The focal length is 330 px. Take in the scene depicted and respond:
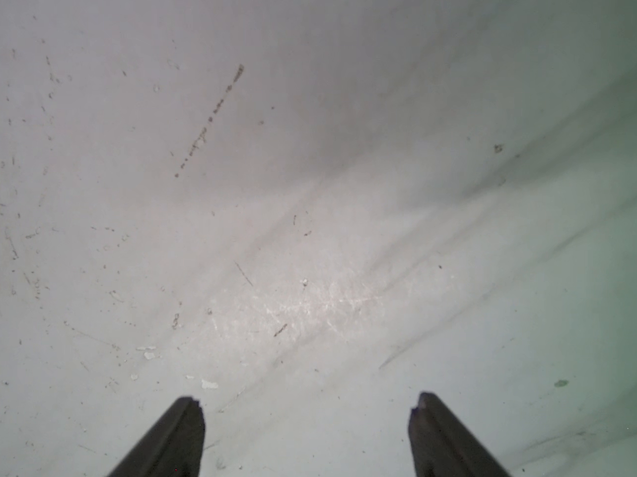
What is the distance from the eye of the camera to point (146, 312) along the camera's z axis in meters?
0.173

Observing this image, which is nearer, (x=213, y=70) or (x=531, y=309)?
(x=213, y=70)

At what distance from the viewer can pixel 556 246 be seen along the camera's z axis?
0.488 feet

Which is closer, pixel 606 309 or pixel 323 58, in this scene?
pixel 323 58

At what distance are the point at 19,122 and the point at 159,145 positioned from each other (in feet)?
0.220

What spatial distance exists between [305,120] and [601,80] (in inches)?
4.42

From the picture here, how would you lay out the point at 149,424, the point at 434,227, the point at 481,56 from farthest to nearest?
1. the point at 149,424
2. the point at 434,227
3. the point at 481,56

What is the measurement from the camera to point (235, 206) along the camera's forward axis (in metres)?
0.152

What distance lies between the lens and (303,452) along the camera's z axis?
7.70 inches

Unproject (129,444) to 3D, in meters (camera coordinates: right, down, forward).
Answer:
(-0.117, 0.119, 0.203)

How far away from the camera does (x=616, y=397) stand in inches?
6.72

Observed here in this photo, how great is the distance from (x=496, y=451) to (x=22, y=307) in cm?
26.9

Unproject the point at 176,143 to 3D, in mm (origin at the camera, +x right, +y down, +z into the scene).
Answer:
(-64, -40, 144)

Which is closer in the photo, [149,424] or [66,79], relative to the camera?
[66,79]

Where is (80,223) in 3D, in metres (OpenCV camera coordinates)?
(-0.118, -0.007, 0.159)

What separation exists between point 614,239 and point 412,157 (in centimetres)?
9.2

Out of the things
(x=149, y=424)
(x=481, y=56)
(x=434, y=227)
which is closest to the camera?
(x=481, y=56)

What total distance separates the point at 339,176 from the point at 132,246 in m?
0.107

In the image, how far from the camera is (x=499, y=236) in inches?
5.86

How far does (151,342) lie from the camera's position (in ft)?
0.585

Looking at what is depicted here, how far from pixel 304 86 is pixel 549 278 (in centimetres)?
13.4

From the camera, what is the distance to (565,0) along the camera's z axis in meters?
0.120

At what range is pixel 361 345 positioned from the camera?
17.1cm
